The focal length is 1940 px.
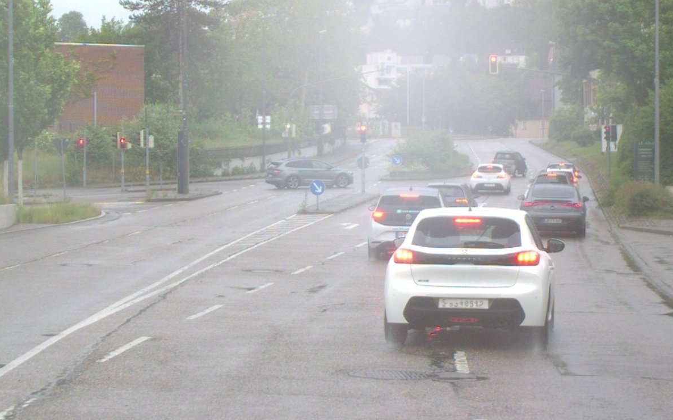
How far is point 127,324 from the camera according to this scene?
21.8m

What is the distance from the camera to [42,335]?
20054 mm

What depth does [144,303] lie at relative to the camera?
84.0 ft

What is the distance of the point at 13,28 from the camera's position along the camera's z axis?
6263cm

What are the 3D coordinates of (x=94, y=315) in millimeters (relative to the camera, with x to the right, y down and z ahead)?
(-2879, 1250, 23023)

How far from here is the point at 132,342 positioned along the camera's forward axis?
19.2 metres

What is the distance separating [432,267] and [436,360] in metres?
1.33

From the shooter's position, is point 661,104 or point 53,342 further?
point 661,104

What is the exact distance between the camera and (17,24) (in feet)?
204

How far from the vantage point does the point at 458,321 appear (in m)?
19.2

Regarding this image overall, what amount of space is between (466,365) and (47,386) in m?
4.16

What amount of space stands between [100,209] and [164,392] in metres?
51.6

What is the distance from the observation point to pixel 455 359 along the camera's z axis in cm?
1909

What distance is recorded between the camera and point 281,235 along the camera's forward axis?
4885 cm

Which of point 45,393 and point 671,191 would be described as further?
point 671,191

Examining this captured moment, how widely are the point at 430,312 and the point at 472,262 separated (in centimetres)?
64

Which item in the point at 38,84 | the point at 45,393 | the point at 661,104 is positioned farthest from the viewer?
the point at 661,104

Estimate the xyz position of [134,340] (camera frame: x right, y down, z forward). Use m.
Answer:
(-2.02, 1.30, 19.41)

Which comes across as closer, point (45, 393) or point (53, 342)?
point (45, 393)

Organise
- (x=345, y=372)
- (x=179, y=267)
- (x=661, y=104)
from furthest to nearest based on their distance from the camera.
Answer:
1. (x=661, y=104)
2. (x=179, y=267)
3. (x=345, y=372)

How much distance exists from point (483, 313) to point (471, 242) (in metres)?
0.70

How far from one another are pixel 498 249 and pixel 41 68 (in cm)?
4461

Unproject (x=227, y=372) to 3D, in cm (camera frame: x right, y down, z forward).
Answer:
(-93, 138, 1652)
